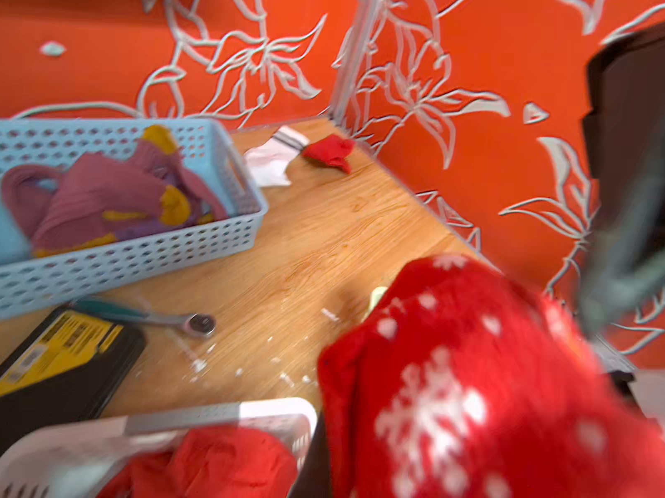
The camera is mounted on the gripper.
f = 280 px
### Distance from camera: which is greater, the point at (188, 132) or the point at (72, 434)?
the point at (188, 132)

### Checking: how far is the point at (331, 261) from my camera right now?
~18.8 inches

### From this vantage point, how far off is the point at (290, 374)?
~13.8 inches

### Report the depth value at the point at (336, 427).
~2.8 inches

